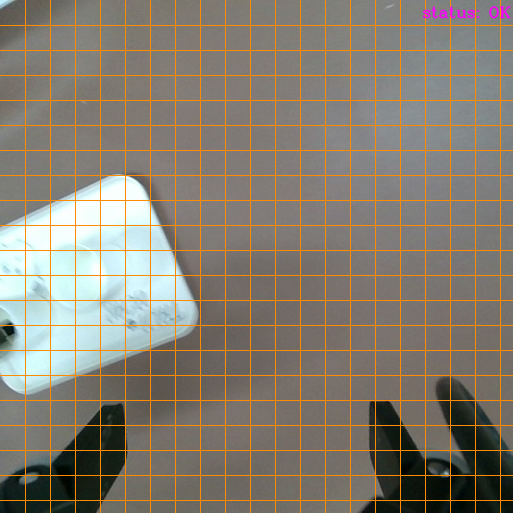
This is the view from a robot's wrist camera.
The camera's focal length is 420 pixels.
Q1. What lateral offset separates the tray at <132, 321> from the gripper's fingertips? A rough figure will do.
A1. That's 17 cm left.

